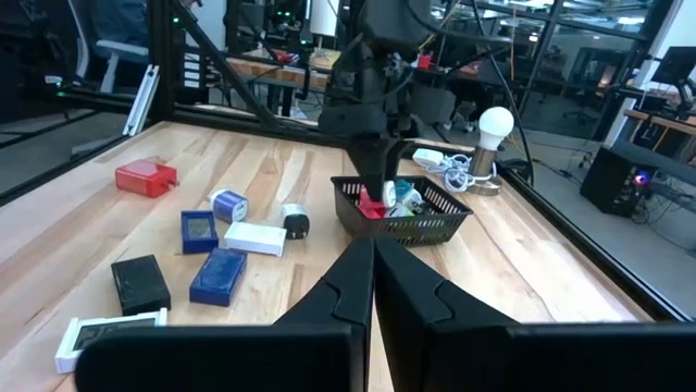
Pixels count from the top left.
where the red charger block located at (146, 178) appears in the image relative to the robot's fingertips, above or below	above
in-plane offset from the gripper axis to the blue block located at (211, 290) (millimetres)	left by 126, down by 123
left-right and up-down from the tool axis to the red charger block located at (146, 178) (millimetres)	left by 261, down by 76
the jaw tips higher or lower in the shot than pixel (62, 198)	lower
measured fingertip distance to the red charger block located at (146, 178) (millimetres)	421
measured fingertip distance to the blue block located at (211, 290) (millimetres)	235
